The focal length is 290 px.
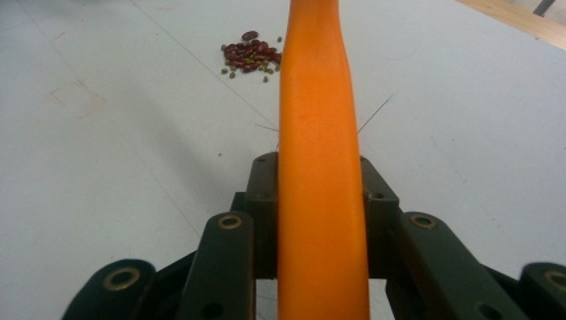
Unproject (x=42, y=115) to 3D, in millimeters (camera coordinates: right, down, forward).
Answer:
(-186, -34, 222)

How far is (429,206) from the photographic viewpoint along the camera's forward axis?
19.7 centimetres

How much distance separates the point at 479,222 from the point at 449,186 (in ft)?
0.097

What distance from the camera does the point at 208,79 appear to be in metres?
0.253

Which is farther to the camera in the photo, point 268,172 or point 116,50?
point 116,50

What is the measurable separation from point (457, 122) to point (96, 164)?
28.0 centimetres

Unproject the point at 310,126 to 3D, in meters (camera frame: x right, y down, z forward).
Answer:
(0.008, -0.010, 0.084)

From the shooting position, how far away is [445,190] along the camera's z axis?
0.670 ft

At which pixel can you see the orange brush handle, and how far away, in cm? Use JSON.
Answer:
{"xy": [321, 120], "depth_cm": 8.5}

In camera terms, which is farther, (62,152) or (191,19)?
(191,19)

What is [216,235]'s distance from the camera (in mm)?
67

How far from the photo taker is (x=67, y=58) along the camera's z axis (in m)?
0.260

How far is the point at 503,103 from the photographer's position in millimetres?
255

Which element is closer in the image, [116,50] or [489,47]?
[116,50]

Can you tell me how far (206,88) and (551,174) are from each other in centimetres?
27.8

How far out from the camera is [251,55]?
267 millimetres

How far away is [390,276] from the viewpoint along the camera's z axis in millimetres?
77

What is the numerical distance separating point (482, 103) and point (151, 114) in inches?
11.05
